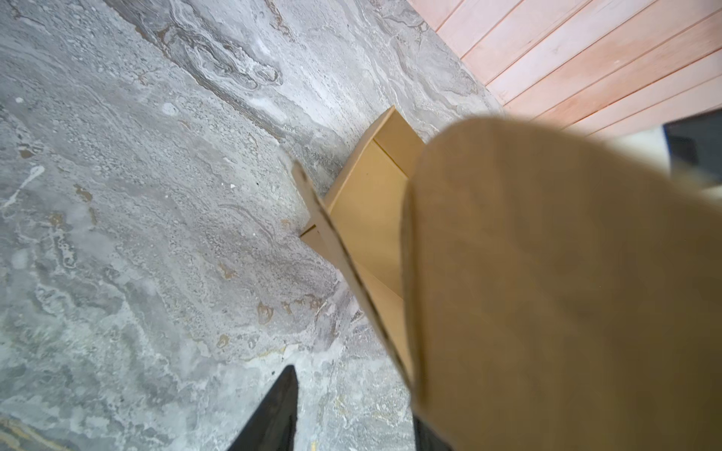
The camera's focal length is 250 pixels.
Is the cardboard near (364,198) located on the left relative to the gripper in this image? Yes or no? no
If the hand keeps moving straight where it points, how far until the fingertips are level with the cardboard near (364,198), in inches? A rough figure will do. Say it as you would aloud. eight inches
